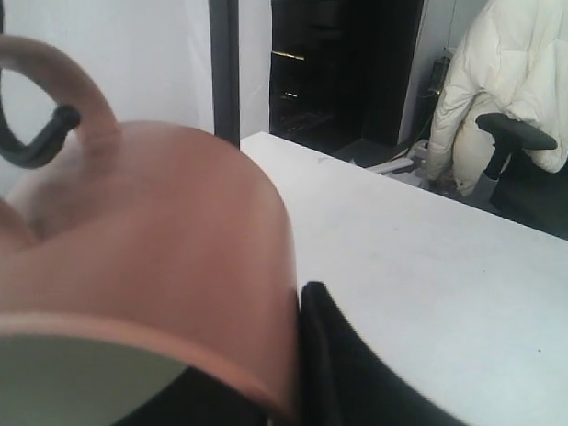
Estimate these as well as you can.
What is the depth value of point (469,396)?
Approx. 15.0 in.
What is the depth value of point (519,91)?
Approx. 49.4 in.
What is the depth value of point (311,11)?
Approx. 95.4 in.
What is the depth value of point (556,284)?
Approx. 20.0 in.
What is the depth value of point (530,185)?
Approx. 54.3 in.
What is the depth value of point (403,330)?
Approx. 17.4 in.
